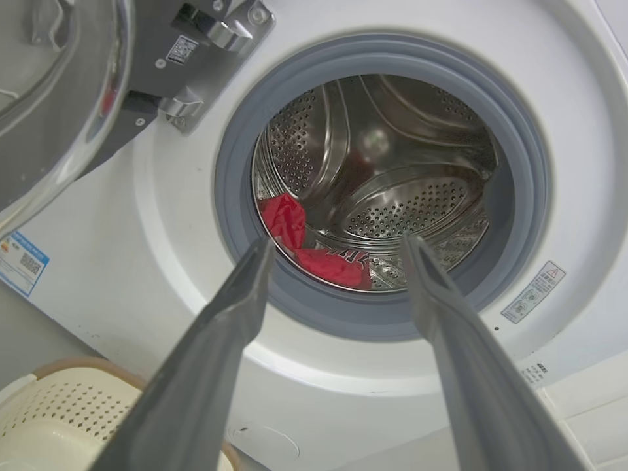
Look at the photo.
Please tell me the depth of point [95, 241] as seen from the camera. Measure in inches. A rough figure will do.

16 in.

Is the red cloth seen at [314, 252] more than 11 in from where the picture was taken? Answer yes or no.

Yes

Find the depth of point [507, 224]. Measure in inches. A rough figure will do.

Roughly 13 in.

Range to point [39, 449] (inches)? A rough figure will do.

The camera is 17 in from point [39, 449].

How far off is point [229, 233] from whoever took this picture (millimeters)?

The depth is 379 mm.

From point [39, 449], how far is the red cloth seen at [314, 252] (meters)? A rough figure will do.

It comes to 0.44 m.

